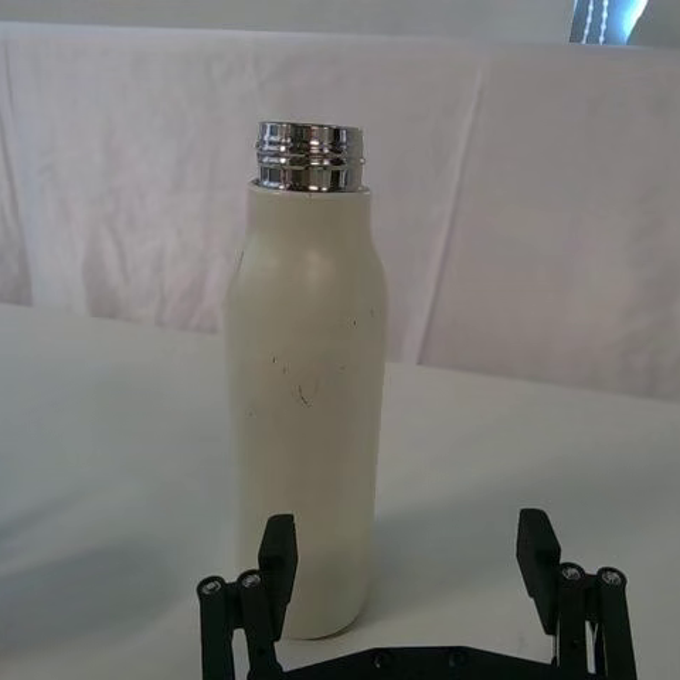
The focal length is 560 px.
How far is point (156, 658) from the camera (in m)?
0.247
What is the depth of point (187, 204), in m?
0.627
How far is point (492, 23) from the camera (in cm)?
70.1
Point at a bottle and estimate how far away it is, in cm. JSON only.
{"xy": [306, 296], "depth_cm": 20.0}
